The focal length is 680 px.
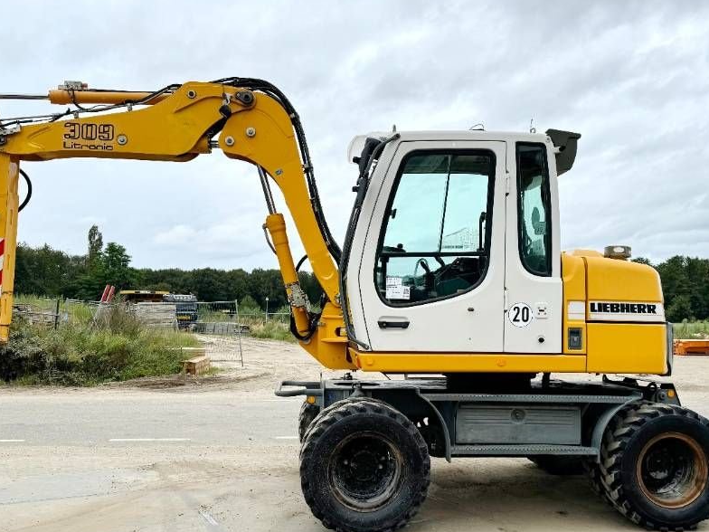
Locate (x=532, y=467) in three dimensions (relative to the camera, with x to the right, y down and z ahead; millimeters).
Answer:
(1919, 2172, 7265)

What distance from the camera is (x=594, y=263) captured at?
5.42 m

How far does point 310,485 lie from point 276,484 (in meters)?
1.57

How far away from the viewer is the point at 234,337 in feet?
108

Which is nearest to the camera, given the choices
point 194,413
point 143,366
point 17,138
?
point 17,138

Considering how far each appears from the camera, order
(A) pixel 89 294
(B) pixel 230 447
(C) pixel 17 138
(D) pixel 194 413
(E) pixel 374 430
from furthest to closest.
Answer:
(A) pixel 89 294 > (D) pixel 194 413 > (B) pixel 230 447 > (C) pixel 17 138 > (E) pixel 374 430

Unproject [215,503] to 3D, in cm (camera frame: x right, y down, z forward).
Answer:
(-116, 199, 570)

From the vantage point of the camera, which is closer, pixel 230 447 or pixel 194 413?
pixel 230 447

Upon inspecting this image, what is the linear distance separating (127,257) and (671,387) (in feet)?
231

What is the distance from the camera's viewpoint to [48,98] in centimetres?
626

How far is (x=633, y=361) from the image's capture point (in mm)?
5357

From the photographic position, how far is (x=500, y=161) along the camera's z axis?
542 centimetres

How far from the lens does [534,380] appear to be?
7.13m

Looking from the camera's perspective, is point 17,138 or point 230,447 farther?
point 230,447

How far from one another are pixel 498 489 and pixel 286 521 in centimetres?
219

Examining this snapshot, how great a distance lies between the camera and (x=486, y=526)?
5194 millimetres

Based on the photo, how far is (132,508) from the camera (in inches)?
218

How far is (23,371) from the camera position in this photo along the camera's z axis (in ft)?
50.0

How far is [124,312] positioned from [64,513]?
13.6m

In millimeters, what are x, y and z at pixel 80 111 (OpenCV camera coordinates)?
(-2403, -1352, 6147)

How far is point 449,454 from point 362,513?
0.83 metres

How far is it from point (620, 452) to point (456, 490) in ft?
5.61
